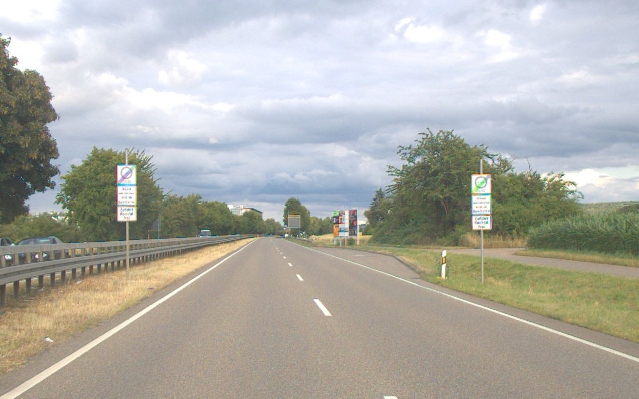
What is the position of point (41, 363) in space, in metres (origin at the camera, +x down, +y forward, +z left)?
(1.85, 9.48, 3.29)

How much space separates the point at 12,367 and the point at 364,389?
399 centimetres

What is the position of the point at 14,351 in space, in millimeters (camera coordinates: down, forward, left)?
(1858, 10291, 3928)

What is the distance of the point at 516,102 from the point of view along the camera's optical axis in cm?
2571

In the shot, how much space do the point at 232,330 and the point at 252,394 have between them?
5.25m

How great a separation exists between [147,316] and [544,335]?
7096mm

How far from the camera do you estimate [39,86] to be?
160ft

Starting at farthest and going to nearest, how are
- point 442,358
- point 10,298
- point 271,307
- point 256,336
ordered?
point 10,298 > point 271,307 > point 256,336 > point 442,358

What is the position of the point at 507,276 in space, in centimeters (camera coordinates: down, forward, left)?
(274, 2999, -694)

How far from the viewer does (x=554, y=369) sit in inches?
370

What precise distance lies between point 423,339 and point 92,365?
16.4 ft

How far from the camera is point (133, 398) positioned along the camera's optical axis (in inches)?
295

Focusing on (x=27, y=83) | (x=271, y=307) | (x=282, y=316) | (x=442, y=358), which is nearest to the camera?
(x=442, y=358)

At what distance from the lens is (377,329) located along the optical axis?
1338cm

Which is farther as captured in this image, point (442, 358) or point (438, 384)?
point (442, 358)

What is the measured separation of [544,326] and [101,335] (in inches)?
290

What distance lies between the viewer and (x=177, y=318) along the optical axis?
47.7 ft

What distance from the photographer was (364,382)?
847 centimetres

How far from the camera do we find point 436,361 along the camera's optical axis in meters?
9.96

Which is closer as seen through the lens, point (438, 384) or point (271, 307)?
point (438, 384)

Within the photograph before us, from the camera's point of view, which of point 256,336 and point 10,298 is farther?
point 10,298

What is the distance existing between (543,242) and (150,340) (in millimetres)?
35892

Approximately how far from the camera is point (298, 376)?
876 centimetres
